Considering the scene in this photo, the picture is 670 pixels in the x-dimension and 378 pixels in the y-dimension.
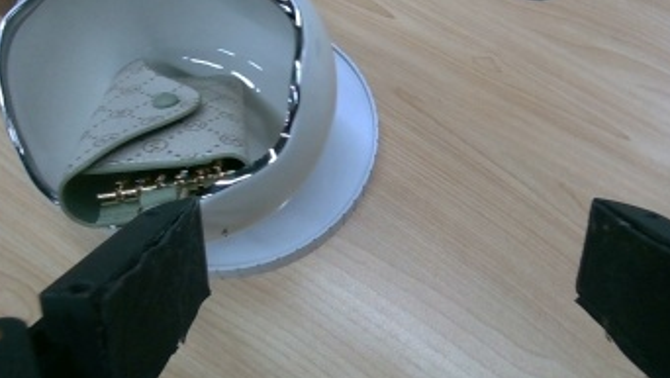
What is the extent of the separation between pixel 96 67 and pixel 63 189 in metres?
0.09

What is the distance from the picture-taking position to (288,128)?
14.9cm

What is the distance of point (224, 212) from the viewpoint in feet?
0.50

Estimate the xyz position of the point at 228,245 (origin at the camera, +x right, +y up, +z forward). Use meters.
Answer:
(-0.053, -0.028, 0.215)

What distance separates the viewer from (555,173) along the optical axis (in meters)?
0.25

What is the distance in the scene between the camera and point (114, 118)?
0.17 metres

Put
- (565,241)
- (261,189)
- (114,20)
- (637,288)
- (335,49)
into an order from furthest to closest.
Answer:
(335,49) > (565,241) > (114,20) > (261,189) > (637,288)

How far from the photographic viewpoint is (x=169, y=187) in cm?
15.0

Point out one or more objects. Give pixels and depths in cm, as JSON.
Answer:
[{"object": "beige patterned key case", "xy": [149, 116], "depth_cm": 16.6}]

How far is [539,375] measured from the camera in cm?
20.5

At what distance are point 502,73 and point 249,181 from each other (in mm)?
208

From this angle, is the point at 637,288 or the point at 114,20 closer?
the point at 637,288

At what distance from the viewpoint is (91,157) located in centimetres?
14.7

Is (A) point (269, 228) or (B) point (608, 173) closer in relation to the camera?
(A) point (269, 228)

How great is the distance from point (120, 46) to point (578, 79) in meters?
0.28

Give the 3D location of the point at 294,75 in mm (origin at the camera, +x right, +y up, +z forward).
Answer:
(-14, 39, 148)

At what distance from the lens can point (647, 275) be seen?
0.07m

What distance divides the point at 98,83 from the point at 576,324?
0.27m
